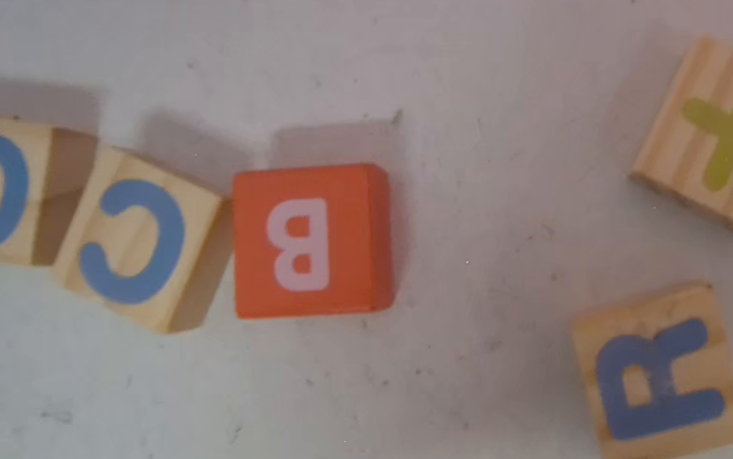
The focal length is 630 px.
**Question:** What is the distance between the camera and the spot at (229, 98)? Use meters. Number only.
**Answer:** 0.166

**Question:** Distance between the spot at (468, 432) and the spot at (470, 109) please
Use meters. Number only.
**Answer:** 0.069

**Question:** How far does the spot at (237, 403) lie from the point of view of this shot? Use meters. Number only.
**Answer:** 0.162

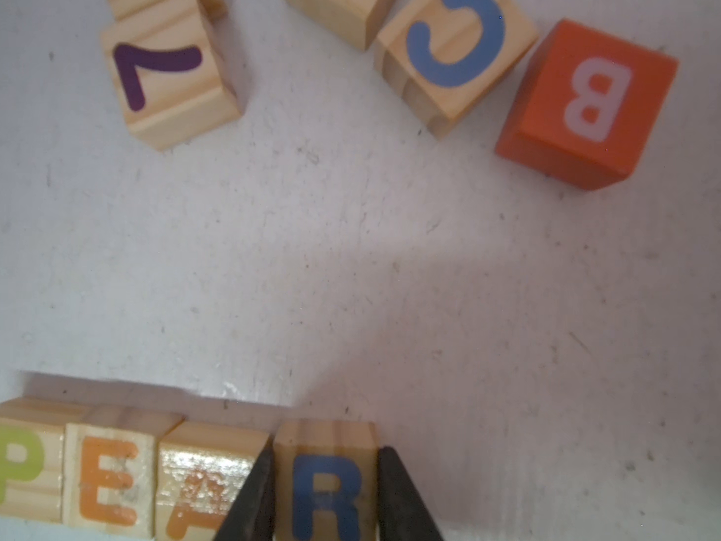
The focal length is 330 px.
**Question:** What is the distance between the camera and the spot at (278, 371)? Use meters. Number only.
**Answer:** 0.105

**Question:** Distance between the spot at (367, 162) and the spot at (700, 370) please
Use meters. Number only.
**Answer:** 0.114

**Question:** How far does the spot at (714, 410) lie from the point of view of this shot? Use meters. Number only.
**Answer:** 0.105

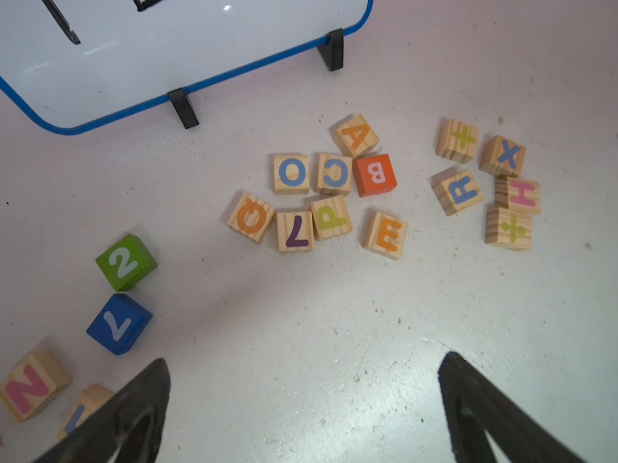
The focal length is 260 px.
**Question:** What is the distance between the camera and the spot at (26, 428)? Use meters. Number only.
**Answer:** 0.171

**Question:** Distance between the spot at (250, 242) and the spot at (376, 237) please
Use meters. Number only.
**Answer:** 0.104

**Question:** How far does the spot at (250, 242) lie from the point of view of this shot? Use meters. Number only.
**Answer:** 0.217

